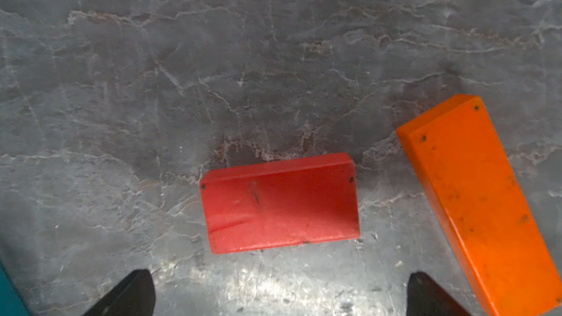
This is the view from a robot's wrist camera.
In the wrist view, the vertical jog that puts the tool tip in line with the orange block near (480, 211) is 1 cm up.
In the wrist camera image, pointing straight at the red block near (279, 202) requires the gripper to move up.
Looking through the camera, the red block near (279, 202) is about 11 cm away.
In the left-right direction, the orange block near (480, 211) is displaced from the claw by 8 cm right.
Moving straight along its axis, the tool tip reaches the level of the orange block near (480, 211) after 2 cm.
